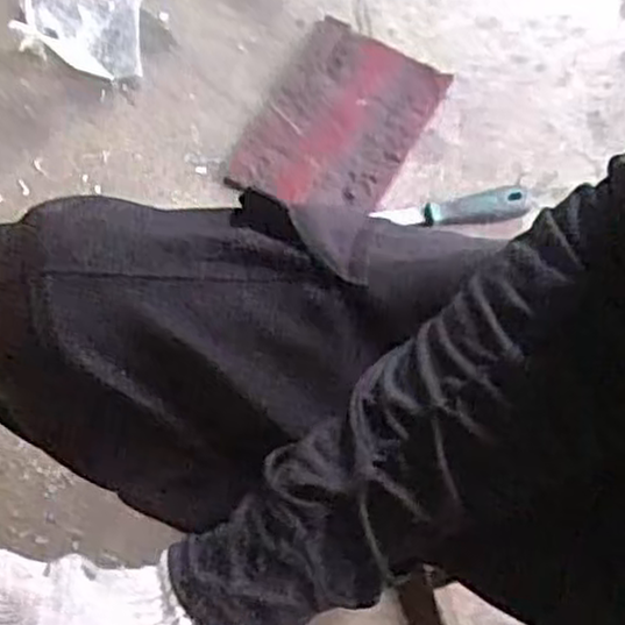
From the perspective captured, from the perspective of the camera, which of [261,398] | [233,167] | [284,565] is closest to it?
[284,565]

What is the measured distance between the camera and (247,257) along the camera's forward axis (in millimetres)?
394

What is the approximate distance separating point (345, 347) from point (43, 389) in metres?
0.14

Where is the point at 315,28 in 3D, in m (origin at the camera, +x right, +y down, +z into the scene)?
(0.002, -0.289, 0.936)

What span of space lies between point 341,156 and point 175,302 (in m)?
0.53

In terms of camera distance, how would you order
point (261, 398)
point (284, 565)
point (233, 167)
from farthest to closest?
point (233, 167), point (261, 398), point (284, 565)

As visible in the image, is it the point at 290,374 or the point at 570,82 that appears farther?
the point at 570,82

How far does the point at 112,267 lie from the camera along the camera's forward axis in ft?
1.25

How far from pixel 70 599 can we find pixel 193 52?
73.0 centimetres

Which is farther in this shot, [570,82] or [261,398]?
[570,82]

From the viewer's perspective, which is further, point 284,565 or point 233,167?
point 233,167

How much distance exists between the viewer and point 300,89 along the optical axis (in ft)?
3.01

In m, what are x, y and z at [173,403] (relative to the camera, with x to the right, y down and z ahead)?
(-0.061, 0.040, 0.379)

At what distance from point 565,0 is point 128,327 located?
0.73 metres

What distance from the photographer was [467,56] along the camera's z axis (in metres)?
0.93

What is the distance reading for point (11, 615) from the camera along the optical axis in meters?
0.30

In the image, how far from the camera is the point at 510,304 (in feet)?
1.11

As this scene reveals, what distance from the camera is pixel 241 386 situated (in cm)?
38.4

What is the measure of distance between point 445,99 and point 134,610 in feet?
2.34

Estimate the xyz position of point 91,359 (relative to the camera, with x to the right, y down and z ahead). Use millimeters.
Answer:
(-94, 20, 369)

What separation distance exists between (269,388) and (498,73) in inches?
25.27

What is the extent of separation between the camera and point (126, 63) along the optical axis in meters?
0.92

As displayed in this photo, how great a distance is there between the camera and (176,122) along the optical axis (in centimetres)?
89.8
